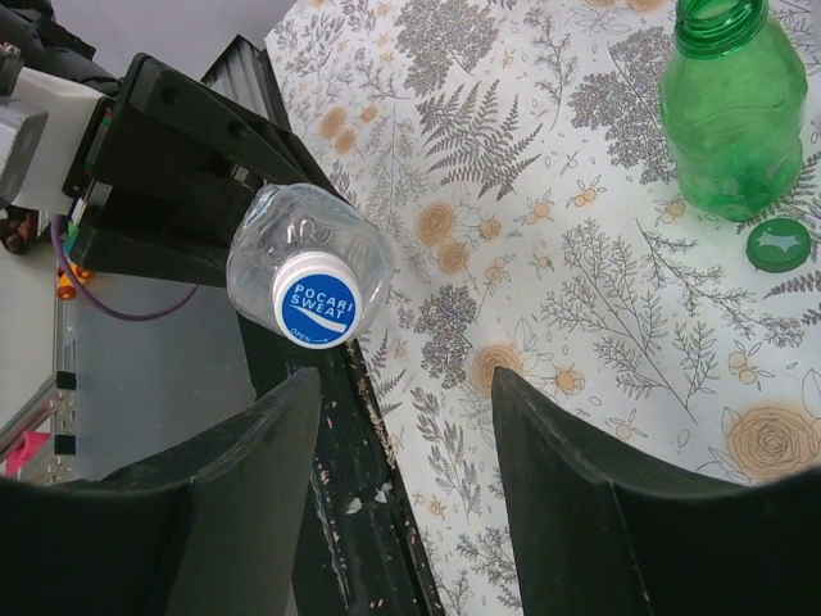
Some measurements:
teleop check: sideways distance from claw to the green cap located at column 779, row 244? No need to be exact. Right: 8 inches.
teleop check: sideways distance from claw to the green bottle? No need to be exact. Right: 5 inches.
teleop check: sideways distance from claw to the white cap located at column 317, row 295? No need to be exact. Left: 1 inch.
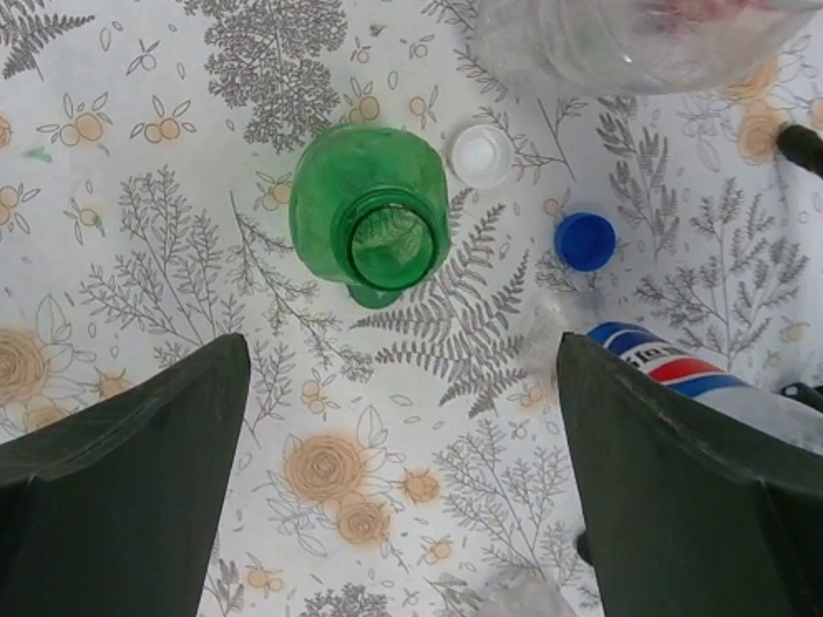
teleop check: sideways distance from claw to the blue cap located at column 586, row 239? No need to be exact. Right: 4 inches.
